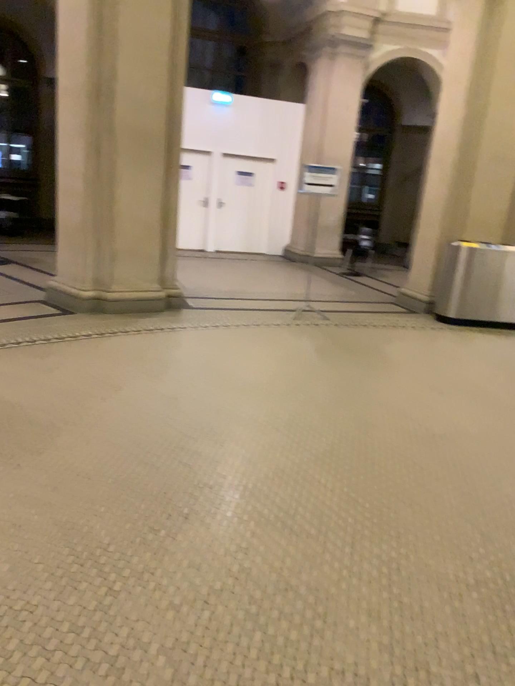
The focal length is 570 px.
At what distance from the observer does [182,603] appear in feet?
6.72

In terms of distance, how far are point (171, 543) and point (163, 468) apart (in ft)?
2.08

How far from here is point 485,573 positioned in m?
2.40

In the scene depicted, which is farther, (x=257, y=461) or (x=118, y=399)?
(x=118, y=399)

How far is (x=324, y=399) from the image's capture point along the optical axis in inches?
165

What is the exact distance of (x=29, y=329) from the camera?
4871 millimetres

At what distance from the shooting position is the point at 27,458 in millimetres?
2932

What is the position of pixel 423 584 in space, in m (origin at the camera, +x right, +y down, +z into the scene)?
(0.67, 1.00, 2.28)

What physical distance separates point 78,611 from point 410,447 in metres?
2.23

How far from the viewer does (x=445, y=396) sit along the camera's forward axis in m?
4.53

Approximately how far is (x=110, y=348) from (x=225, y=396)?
1279mm

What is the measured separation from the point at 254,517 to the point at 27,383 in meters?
2.09

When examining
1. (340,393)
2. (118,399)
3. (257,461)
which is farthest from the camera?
(340,393)

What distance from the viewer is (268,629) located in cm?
197

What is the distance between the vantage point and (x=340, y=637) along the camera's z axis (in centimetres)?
196

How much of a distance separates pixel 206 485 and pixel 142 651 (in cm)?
106

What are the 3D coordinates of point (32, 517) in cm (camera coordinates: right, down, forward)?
(-97, 79, 245)

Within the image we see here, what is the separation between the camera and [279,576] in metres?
2.24

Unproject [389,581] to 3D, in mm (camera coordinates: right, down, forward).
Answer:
(532, 989, 2275)

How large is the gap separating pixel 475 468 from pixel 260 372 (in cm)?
185

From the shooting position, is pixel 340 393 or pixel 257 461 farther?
pixel 340 393

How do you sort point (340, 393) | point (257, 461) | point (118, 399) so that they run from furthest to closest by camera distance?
point (340, 393) > point (118, 399) > point (257, 461)
